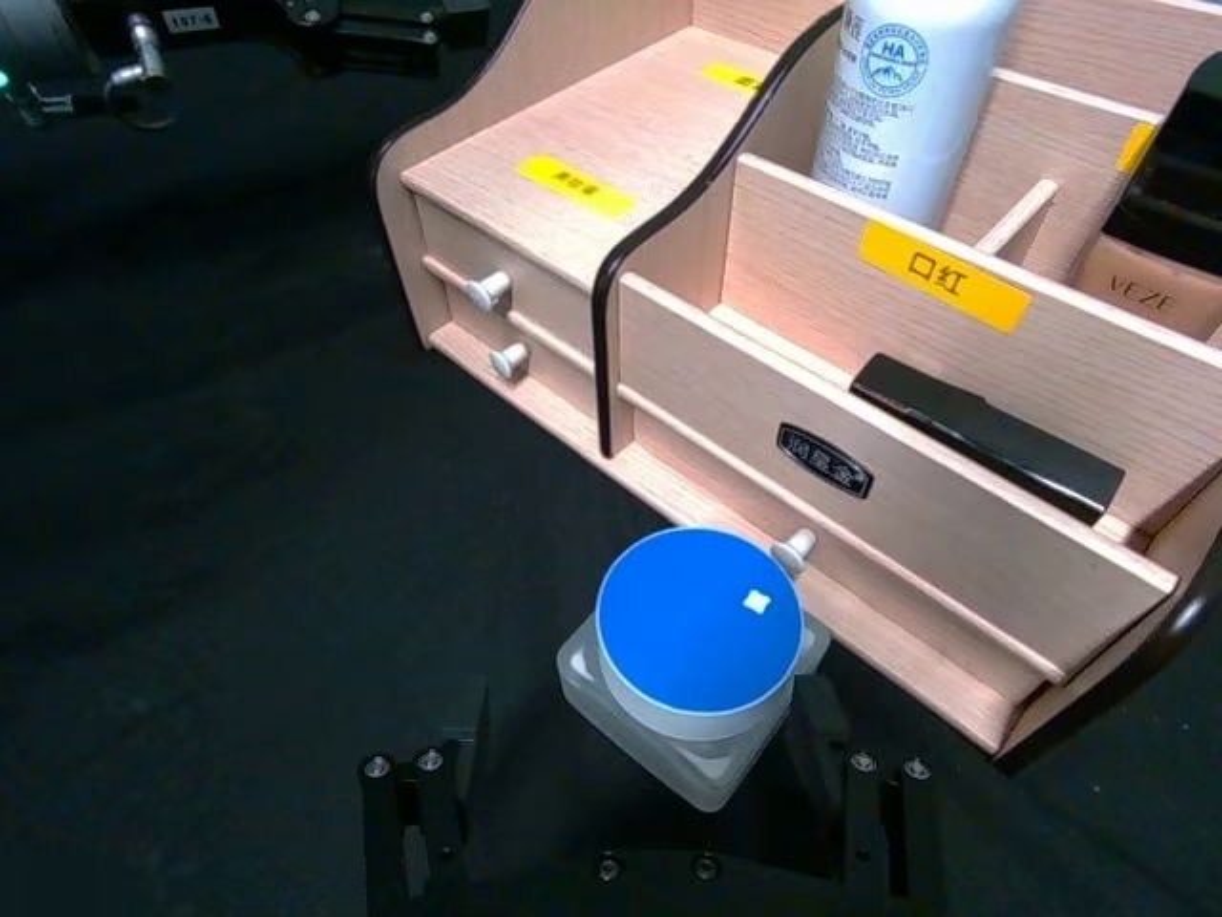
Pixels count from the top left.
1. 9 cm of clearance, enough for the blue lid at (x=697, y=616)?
yes
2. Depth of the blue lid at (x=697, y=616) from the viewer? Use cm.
approximately 19.5 cm
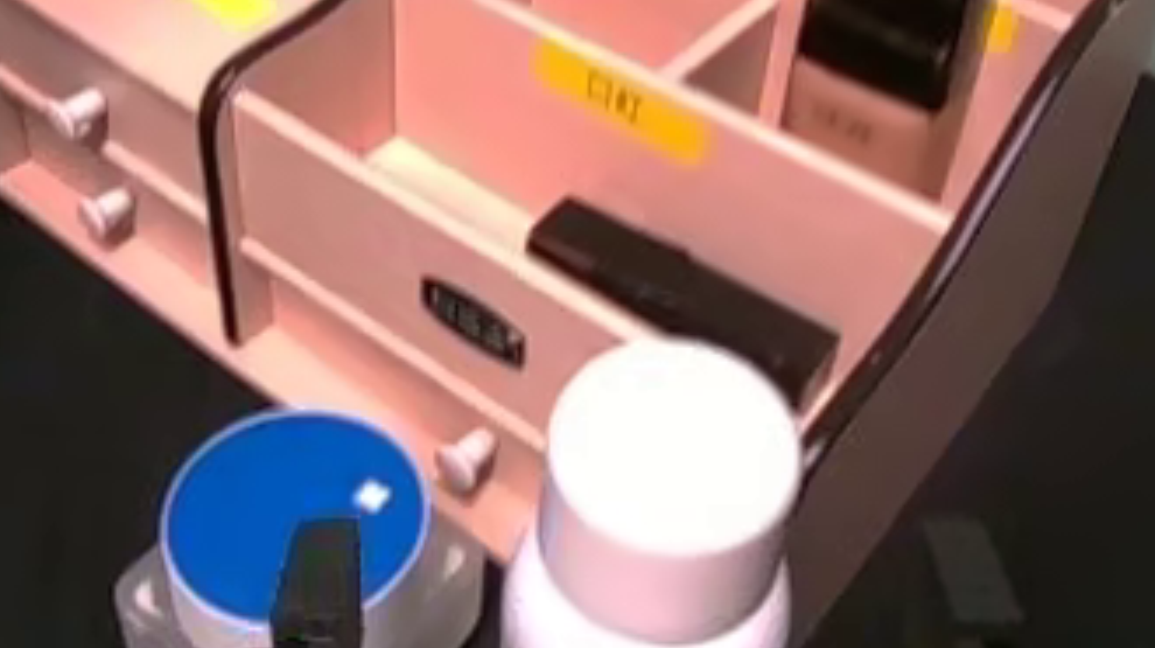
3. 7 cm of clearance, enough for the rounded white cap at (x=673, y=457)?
yes
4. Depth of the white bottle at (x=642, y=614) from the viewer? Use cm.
approximately 18.4 cm
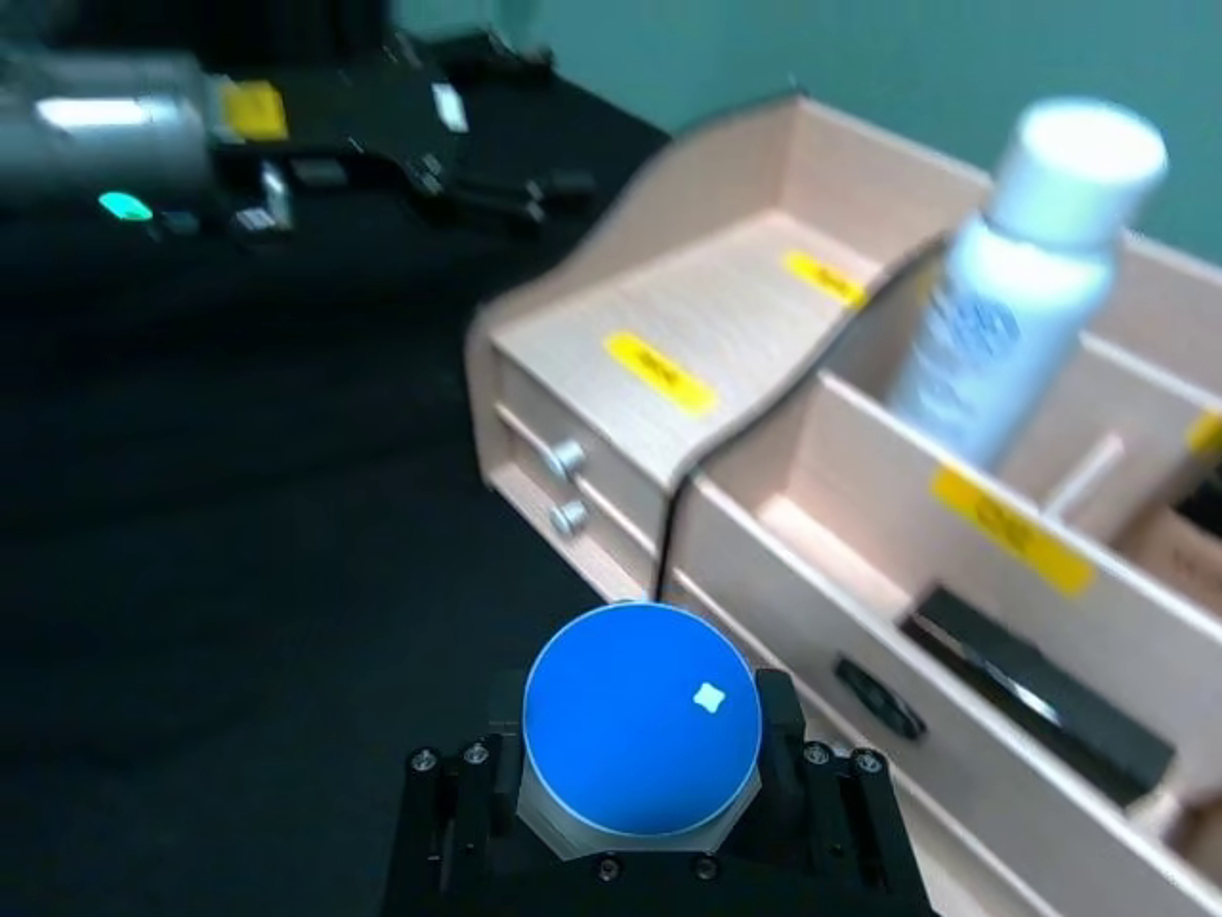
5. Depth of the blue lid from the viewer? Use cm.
approximately 14.5 cm
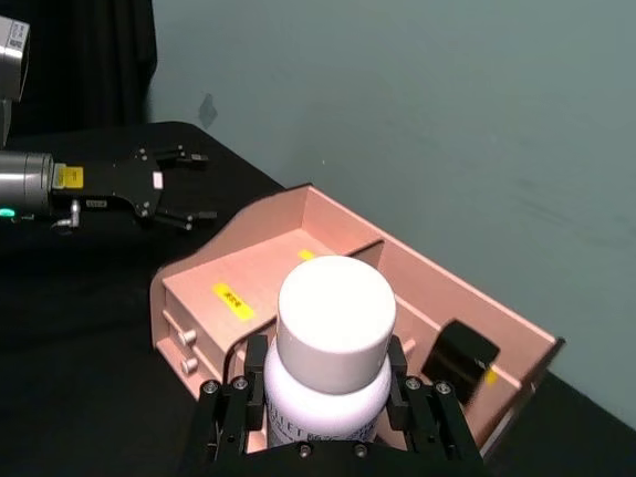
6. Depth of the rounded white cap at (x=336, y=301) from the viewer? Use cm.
approximately 12.5 cm
